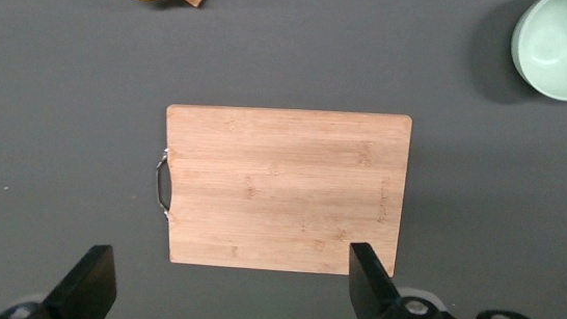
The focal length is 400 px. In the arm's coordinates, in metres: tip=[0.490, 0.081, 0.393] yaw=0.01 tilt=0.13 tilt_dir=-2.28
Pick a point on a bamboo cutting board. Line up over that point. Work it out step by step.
Bamboo cutting board: at (277, 188)
Going straight down, the gripper lands at: (275, 110)
Offset right in the image ≈ 0.002 m
Offset up in the image ≈ -0.111 m
Image right, in the arm's axes = (cos(yaw), sin(yaw)) = (cos(0.01), sin(0.01)) = (1.000, 0.010)
Image up, in the arm's axes = (-sin(yaw), cos(yaw)) = (-0.010, 1.000)
Move = offset right · image right + offset up · image up = 0.002 · (1.000, 0.010) + (-0.111) · (-0.010, 1.000) = (0.003, -0.111) m
New position = tip + move = (0.490, 0.081) + (0.003, -0.111) = (0.493, -0.030) m
Distance to move = √(0.003² + (-0.111)²) = 0.111 m
Lined up to begin with (within 0.02 m)? 0.111 ≥ 0.02, so no
